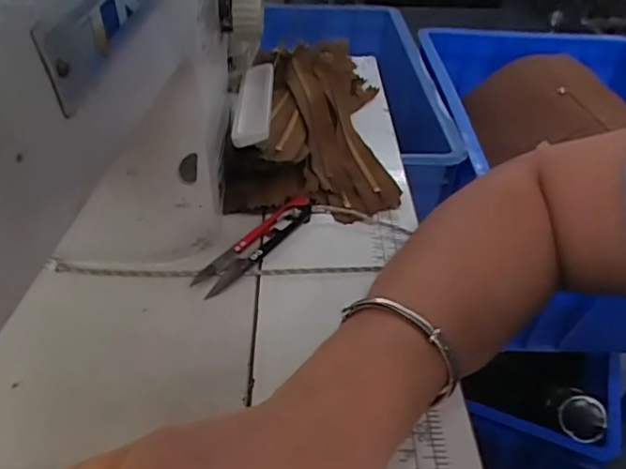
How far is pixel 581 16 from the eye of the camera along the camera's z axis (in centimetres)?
227.7

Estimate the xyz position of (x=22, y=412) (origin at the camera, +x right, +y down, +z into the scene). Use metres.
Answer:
(-0.144, 0.089, 0.284)

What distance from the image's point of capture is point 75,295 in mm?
341

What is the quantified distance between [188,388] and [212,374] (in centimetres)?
1.4

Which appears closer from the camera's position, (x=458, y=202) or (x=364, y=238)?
(x=458, y=202)

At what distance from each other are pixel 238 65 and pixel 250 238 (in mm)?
154

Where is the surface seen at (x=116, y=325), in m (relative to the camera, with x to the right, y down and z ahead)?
(-0.112, 0.052, 0.325)

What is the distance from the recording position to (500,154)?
0.805 m

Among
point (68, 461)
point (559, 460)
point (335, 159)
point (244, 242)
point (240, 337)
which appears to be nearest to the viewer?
point (68, 461)

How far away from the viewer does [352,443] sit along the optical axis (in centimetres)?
21.8

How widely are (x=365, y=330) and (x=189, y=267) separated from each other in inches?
6.04

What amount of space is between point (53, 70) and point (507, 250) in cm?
24.9

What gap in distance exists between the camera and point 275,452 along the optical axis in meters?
0.205

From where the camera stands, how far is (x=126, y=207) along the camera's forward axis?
1.100ft

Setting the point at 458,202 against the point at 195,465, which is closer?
the point at 195,465

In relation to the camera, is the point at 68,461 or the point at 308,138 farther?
the point at 308,138

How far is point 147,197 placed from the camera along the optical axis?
0.331 m

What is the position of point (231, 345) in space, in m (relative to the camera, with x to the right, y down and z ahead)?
(-0.045, 0.062, 0.317)

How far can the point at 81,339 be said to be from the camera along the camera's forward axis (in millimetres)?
317

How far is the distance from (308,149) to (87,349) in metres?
0.220

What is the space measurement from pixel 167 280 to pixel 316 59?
26.9 centimetres

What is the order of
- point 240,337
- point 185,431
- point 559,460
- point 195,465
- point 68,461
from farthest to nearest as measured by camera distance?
point 559,460 > point 240,337 > point 68,461 > point 185,431 > point 195,465

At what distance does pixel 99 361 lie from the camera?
1.010 feet
